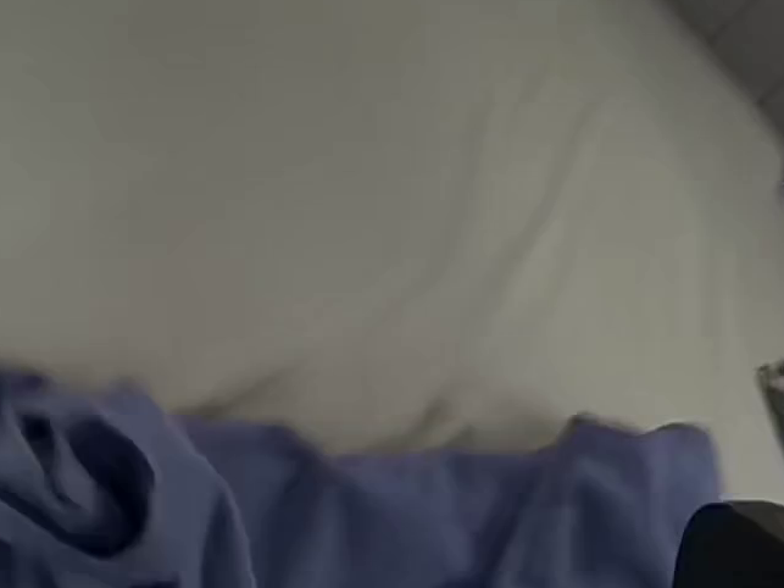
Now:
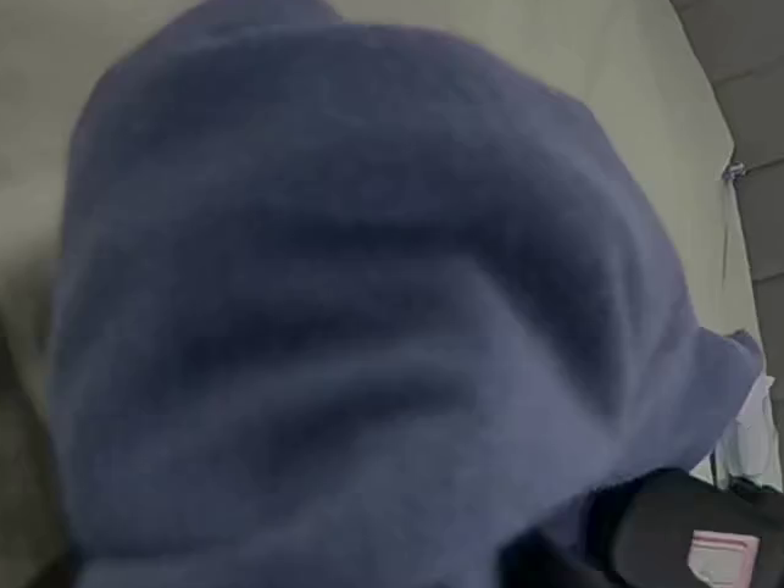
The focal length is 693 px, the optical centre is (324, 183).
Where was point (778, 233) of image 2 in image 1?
out of view
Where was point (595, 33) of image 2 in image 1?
[568, 131]
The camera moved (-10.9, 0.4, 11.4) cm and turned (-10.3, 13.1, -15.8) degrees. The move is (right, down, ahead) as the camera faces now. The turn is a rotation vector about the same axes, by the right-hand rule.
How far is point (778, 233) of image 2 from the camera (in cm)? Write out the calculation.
Match in image 1: out of view, so can't triangulate
Estimated depth: about 82.6 cm
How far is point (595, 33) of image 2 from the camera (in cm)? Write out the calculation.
Match in image 1: (568, 131)
Lens distortion: too large to triangulate
Estimated depth: about 50.2 cm
